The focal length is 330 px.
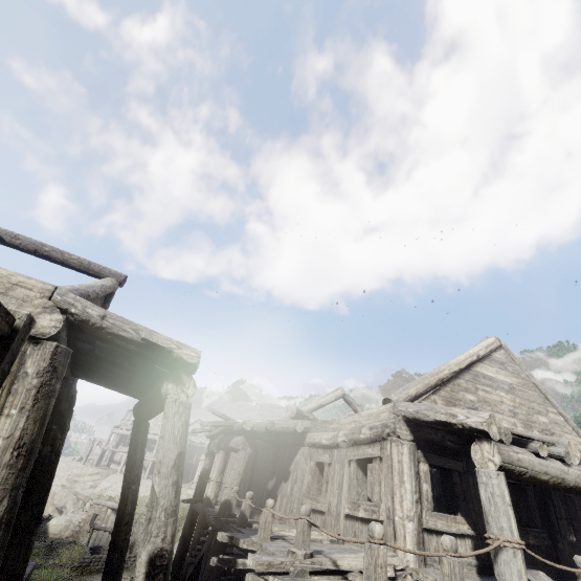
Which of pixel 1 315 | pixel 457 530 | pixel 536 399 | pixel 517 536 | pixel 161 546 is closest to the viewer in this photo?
pixel 1 315

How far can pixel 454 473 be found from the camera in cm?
751

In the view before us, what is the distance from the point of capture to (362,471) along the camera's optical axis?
26.9 ft

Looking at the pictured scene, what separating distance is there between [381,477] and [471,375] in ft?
14.3

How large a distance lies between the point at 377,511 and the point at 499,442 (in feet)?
9.72

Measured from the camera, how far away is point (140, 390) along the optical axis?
833 centimetres

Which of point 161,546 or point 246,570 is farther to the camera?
point 246,570

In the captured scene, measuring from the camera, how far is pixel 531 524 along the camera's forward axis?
7.75 meters

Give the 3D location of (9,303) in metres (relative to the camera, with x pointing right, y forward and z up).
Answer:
(-4.03, 4.83, -0.20)

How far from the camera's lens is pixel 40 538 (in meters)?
25.0

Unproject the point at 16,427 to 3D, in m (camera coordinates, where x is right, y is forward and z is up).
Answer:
(-3.50, 4.21, -1.77)

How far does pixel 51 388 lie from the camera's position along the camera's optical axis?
464cm

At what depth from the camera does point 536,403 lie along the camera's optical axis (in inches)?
404

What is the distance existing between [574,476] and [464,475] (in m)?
2.27

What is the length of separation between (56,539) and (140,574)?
3076cm

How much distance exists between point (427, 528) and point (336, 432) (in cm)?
345

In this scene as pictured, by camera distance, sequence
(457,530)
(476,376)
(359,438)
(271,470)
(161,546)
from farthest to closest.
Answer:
(271,470) > (476,376) > (359,438) > (457,530) > (161,546)

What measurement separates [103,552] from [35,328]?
80.3ft

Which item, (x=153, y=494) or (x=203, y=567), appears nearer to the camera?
(x=153, y=494)

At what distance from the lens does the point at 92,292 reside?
7421mm

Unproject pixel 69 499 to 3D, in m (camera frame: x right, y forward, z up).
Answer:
(-24.45, 36.08, -23.34)

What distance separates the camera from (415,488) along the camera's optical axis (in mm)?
6556

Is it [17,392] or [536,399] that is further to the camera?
[536,399]
